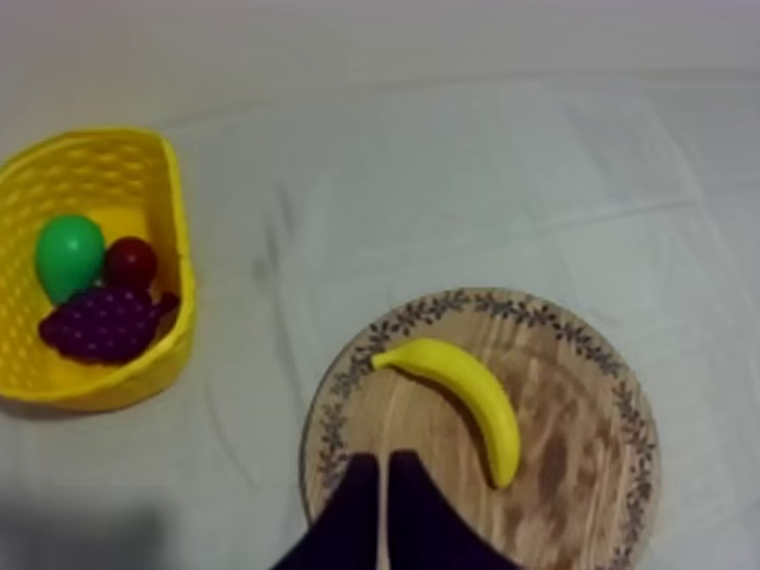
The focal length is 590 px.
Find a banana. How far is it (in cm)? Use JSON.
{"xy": [480, 388], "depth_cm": 49.7}
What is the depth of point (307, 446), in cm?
48.3
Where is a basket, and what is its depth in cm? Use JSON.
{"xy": [3, 364], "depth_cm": 41.4}
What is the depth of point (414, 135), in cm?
65.1
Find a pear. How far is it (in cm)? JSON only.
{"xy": [70, 255], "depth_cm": 48.0}
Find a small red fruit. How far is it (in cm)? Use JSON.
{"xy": [131, 261], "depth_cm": 50.0}
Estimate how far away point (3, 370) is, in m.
0.410
